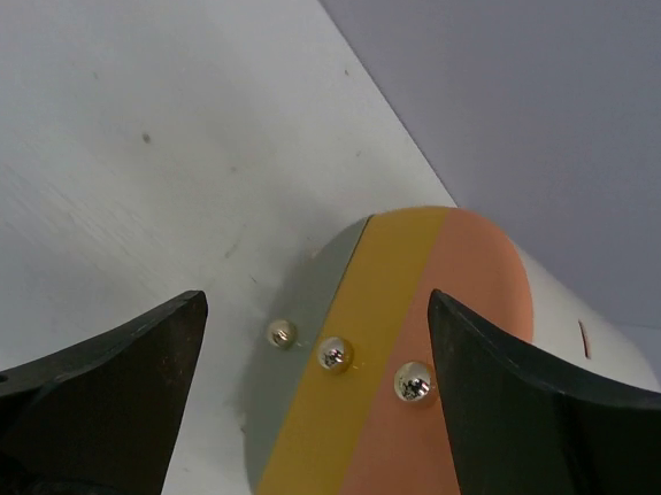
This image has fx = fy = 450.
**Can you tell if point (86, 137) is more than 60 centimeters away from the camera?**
No

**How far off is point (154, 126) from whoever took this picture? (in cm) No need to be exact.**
About 35 centimeters

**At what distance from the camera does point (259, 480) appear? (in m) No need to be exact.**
About 0.29 meters

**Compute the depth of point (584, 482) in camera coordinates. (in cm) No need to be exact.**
About 6 centimeters

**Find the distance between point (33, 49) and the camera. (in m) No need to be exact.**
About 0.31 meters

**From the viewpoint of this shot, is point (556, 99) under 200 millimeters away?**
No

